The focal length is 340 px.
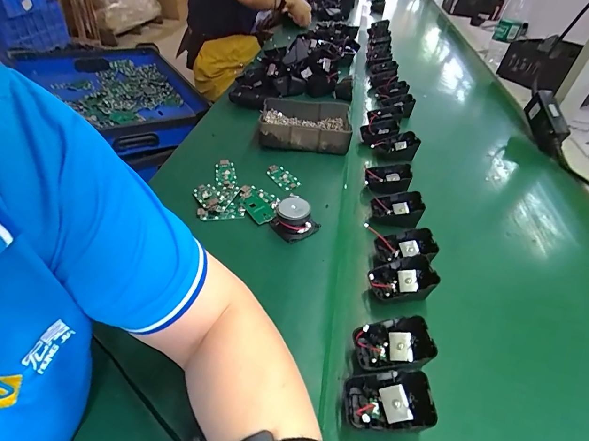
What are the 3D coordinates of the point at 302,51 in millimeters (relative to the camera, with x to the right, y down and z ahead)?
(18, -394, 798)

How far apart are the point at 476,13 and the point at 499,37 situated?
0.786 m

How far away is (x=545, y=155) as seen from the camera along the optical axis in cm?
68.5

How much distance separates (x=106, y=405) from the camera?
0.295 metres

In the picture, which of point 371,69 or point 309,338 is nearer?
point 309,338

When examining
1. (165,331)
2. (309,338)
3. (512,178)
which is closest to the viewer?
(165,331)

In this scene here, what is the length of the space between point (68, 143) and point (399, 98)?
67.8 centimetres

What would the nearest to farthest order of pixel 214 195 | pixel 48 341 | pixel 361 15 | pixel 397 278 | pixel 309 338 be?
pixel 48 341, pixel 309 338, pixel 397 278, pixel 214 195, pixel 361 15

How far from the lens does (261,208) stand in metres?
0.480

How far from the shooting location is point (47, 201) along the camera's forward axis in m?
0.185

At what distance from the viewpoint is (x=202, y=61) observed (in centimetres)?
127.0

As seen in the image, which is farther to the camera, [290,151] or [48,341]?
[290,151]

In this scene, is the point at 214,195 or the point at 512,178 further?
the point at 512,178

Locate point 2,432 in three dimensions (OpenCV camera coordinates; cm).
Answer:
(-17.6, 12.8, 20.6)

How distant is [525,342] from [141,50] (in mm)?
1445

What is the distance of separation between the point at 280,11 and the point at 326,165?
2.980ft

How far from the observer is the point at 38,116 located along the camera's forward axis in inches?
7.48

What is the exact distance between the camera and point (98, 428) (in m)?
0.283

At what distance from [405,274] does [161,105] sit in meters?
1.000

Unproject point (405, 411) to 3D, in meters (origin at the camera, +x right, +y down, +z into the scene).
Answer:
(0.091, 0.157, 0.282)

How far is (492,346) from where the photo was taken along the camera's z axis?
81.9 cm

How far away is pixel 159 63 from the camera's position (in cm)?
122.2

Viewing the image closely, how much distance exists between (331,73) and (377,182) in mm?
415
